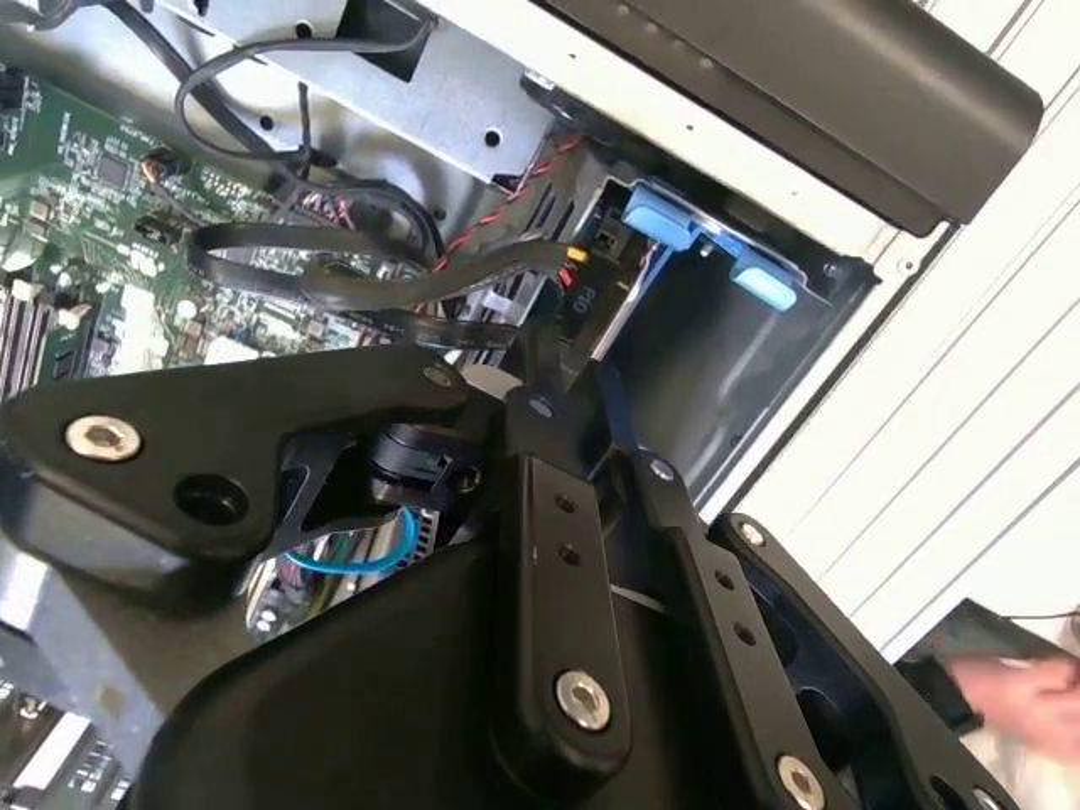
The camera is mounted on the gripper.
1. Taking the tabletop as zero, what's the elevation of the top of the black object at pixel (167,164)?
2.2 centimetres
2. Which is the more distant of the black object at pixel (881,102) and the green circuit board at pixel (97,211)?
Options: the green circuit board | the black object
the green circuit board
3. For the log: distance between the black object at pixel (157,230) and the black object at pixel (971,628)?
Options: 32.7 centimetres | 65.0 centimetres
65.0 centimetres
